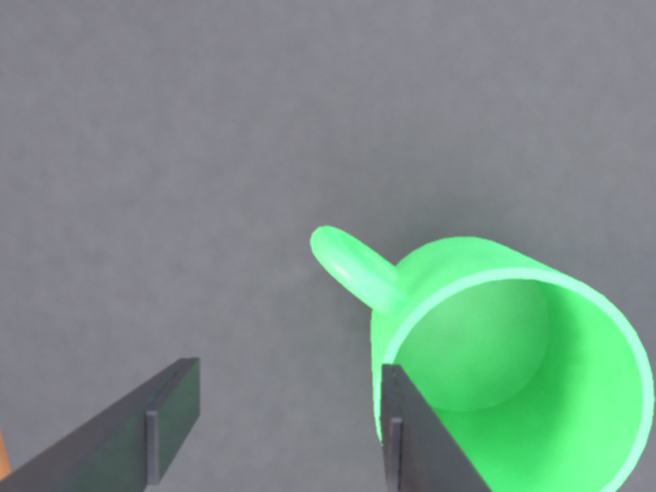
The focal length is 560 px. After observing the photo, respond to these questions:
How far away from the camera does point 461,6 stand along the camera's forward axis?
0.232 meters

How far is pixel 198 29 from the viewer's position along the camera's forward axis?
0.788ft

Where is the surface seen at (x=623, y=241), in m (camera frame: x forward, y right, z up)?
(0.239, 0.129, 0.002)

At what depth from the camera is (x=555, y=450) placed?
7.64 inches

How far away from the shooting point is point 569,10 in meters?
0.229

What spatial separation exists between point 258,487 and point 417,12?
223mm

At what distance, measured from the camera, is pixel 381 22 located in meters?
0.235

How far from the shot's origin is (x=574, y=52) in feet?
0.758

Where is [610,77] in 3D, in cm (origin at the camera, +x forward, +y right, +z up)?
(23.1, 11.9, 7.1)

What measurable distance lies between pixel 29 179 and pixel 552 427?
0.240 meters

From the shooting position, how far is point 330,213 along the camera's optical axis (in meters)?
0.246

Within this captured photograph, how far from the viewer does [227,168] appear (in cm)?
24.6
